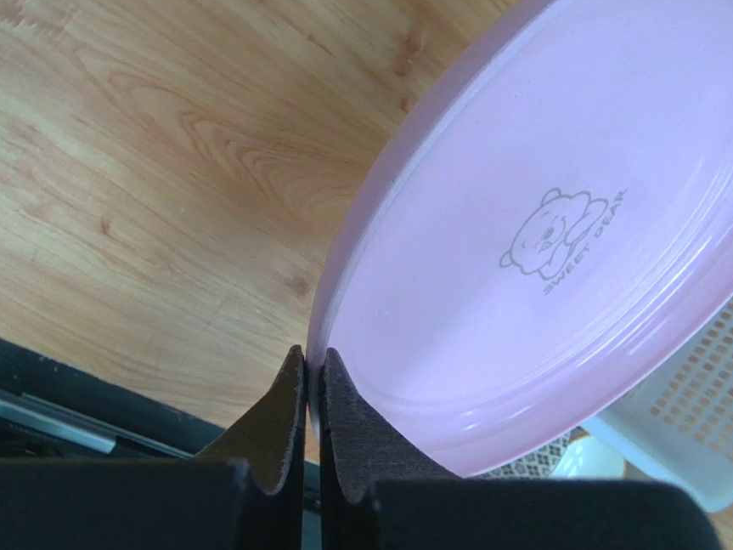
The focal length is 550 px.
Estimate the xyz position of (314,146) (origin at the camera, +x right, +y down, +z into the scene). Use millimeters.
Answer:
(-35, -83, 357)

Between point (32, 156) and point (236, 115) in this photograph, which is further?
point (236, 115)

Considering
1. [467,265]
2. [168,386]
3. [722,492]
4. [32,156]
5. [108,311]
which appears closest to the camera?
[467,265]

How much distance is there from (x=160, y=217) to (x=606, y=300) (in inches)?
9.68

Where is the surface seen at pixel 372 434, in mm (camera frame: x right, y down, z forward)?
(1, 25, 87)

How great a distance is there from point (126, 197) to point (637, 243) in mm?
265

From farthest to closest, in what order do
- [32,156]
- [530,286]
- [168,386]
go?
[168,386] → [32,156] → [530,286]

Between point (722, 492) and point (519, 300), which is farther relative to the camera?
point (722, 492)

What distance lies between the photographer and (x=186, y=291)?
0.34 m

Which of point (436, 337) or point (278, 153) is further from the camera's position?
point (278, 153)

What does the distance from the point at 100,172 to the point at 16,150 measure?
44mm

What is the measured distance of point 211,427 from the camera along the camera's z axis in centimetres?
38.6

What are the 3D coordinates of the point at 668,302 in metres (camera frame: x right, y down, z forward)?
(0.123, 0.011, 0.237)

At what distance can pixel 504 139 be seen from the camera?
140 mm

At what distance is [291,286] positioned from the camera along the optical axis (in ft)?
1.24

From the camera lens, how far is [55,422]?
1.081 feet

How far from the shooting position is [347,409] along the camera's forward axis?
3.88 inches

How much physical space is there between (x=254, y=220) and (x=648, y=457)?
338 mm

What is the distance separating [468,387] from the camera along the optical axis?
0.688 ft

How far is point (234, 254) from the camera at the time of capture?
13.91 inches

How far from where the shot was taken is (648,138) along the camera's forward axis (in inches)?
7.12

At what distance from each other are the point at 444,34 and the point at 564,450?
0.33m

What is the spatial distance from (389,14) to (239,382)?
0.863 ft
